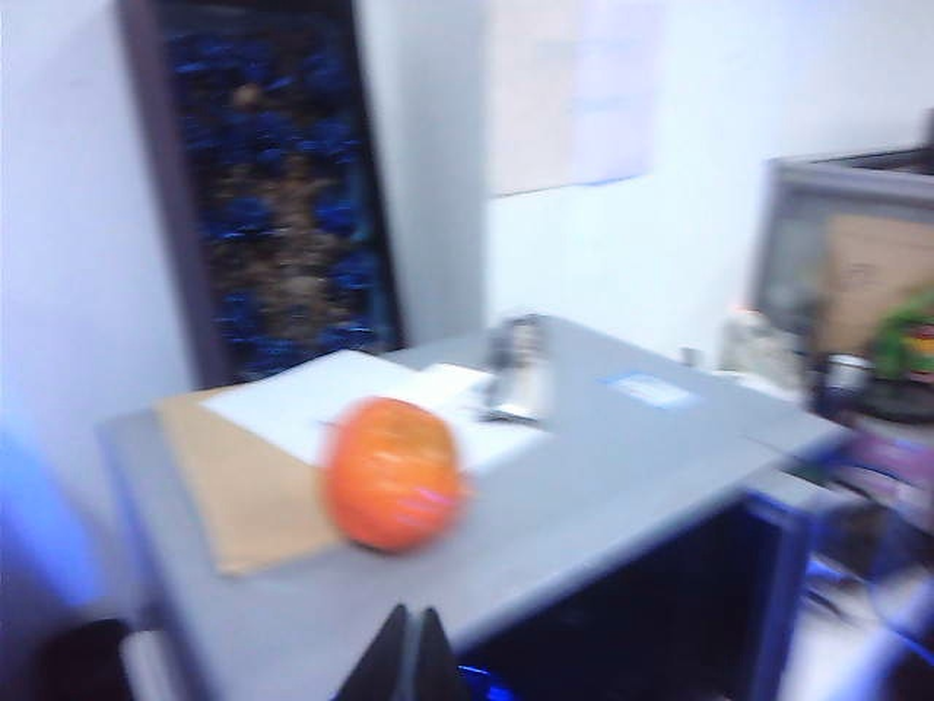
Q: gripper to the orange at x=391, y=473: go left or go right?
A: left
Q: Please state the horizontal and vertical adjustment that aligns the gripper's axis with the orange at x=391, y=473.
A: left by 3.4 cm / down by 12.3 cm
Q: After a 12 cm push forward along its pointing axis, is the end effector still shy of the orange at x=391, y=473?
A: yes
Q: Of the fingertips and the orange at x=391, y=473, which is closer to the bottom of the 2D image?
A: the fingertips
